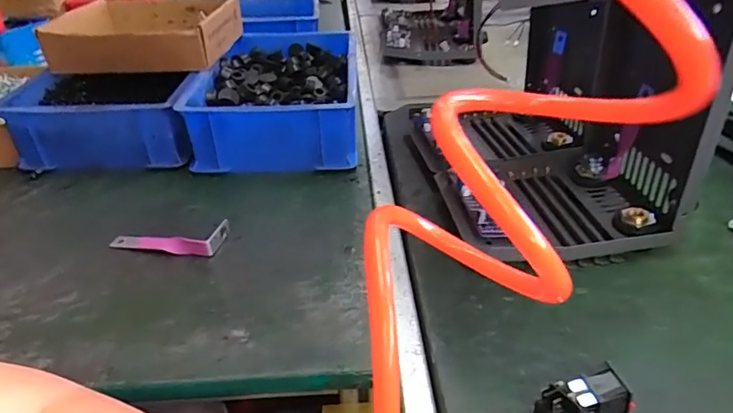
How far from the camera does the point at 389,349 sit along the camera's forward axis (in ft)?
0.555

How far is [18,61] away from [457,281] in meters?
0.740

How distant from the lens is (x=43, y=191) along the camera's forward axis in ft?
1.781

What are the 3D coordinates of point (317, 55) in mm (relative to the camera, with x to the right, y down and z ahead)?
(-72, -220, 709)

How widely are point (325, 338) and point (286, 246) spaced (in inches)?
4.85

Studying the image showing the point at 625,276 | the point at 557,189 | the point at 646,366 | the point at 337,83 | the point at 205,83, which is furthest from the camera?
the point at 337,83

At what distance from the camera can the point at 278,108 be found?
1.684 feet

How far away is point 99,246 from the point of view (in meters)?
0.463

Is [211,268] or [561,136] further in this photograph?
[561,136]

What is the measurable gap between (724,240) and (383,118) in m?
0.437

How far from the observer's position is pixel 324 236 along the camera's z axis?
47.3cm

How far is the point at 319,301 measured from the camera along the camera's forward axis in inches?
15.66

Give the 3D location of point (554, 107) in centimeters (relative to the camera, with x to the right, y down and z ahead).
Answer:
(7.1, -3.7, 18.4)

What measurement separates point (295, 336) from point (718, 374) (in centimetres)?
29.9

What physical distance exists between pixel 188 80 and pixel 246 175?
139 mm

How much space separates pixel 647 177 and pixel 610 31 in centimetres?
14.3

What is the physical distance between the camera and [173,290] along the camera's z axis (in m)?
0.414

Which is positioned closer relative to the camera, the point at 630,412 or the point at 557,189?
the point at 630,412

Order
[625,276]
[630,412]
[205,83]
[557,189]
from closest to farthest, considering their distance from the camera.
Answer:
1. [630,412]
2. [625,276]
3. [557,189]
4. [205,83]

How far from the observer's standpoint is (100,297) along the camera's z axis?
406 mm

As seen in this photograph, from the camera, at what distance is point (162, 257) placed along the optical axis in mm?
447

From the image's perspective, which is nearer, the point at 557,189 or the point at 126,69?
the point at 557,189

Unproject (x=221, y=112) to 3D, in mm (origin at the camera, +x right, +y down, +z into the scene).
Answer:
(-154, -100, 517)
